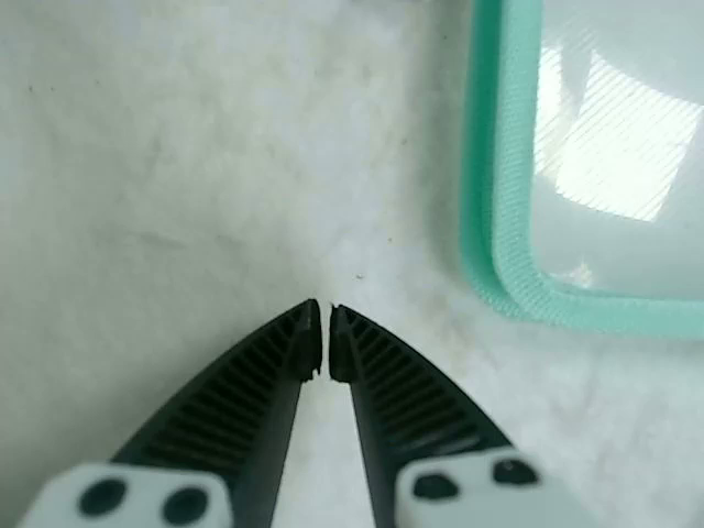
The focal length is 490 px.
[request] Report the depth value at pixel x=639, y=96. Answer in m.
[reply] 0.171
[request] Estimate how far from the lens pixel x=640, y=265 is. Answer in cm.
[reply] 16.7
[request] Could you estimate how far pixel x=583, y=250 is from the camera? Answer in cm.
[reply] 16.4
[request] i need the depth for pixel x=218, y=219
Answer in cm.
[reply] 15.3
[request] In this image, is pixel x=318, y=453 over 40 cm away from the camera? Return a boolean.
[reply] false
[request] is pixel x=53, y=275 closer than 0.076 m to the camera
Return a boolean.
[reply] false
